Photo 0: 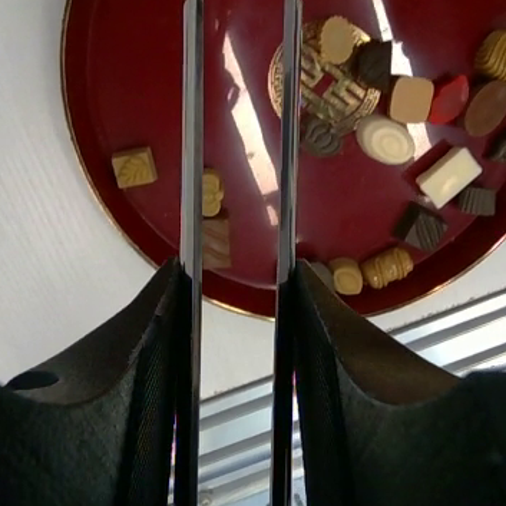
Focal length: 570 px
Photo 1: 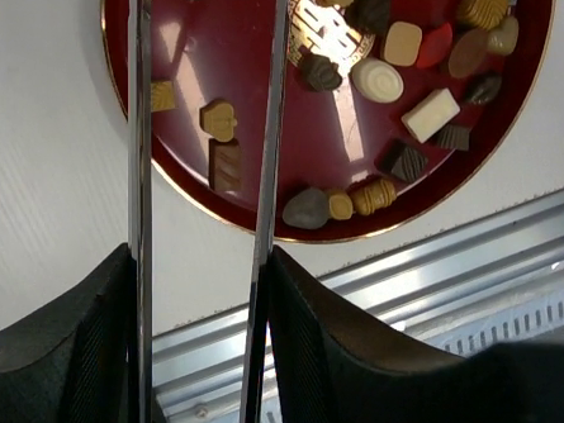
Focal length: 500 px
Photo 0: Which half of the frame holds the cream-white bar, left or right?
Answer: right
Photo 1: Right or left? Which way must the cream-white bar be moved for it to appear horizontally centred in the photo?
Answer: left
